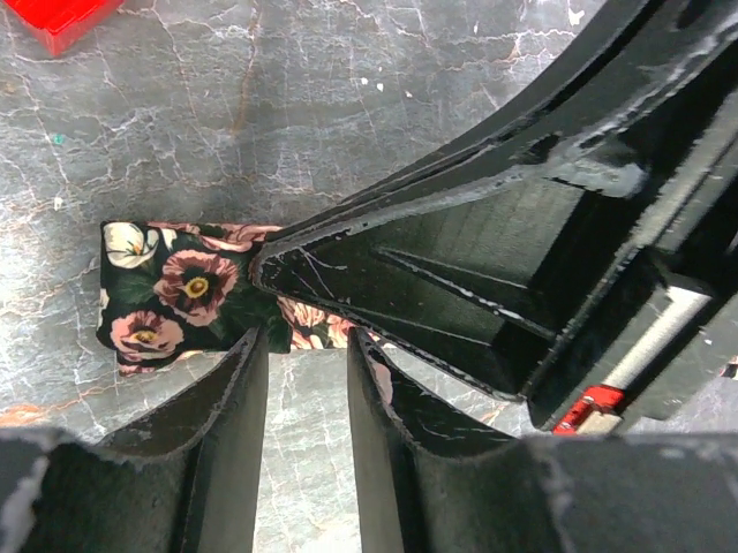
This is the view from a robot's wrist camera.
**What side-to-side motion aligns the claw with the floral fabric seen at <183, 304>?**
3.4 cm left

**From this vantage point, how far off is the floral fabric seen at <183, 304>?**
about 14.1 cm

